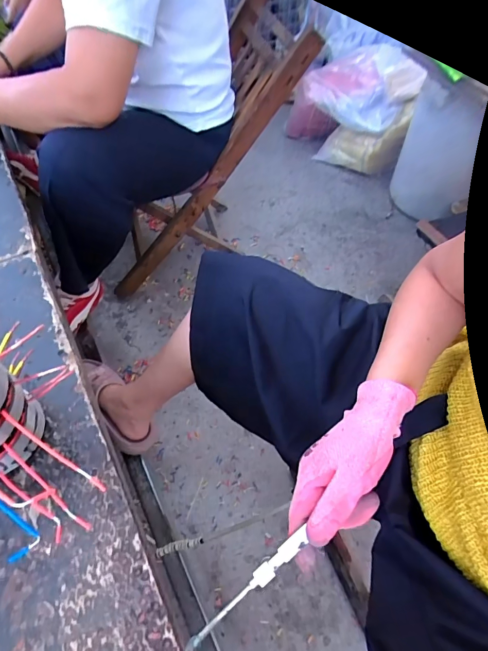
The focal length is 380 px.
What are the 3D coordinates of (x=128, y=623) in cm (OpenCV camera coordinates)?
(-9.3, 24.1, 30.7)

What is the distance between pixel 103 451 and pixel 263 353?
9.04 inches

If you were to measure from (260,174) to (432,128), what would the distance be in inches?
22.73

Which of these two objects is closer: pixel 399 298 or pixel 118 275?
pixel 399 298

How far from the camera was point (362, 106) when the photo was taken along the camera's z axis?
1350 millimetres

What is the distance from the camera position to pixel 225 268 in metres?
0.55

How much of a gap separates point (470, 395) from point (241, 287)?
306 mm

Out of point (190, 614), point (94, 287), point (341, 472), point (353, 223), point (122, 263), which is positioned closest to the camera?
point (341, 472)

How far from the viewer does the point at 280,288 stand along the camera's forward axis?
0.52 m

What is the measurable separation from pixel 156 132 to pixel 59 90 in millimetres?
252

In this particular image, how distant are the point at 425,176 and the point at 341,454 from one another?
3.788 feet

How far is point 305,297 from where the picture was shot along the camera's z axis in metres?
0.52

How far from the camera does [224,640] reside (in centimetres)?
74.4

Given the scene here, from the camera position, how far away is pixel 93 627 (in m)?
0.31

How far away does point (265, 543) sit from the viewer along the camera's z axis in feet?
2.66

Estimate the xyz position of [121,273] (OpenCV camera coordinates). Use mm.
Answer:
(-392, -166, 1222)

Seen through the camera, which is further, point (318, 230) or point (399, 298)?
point (318, 230)

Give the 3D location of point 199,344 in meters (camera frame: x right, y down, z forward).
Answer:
(-0.069, 0.030, 0.601)

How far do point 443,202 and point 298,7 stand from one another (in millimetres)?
984

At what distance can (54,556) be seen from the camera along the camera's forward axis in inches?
13.23

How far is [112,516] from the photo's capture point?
0.35 meters

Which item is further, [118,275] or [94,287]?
[118,275]

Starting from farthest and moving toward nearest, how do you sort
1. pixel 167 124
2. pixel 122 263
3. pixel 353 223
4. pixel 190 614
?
pixel 353 223, pixel 122 263, pixel 167 124, pixel 190 614
